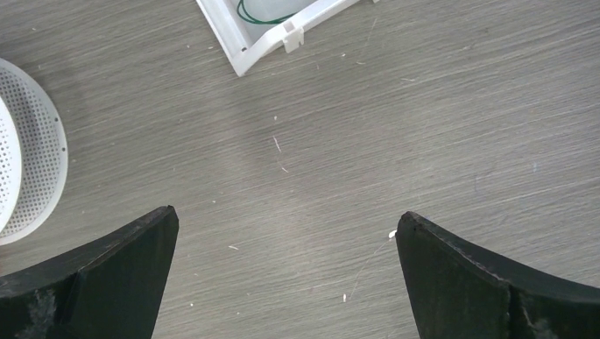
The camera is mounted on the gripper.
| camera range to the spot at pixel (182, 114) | 0.370 m |
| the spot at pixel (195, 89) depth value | 0.367 m |
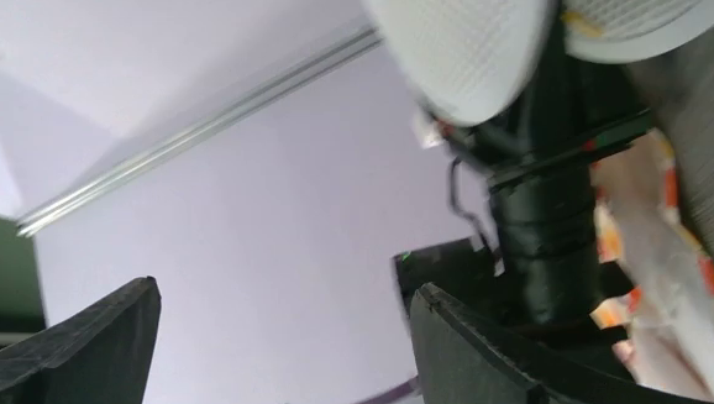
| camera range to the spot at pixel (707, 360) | 0.384 m |
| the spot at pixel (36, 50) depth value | 0.672 m |
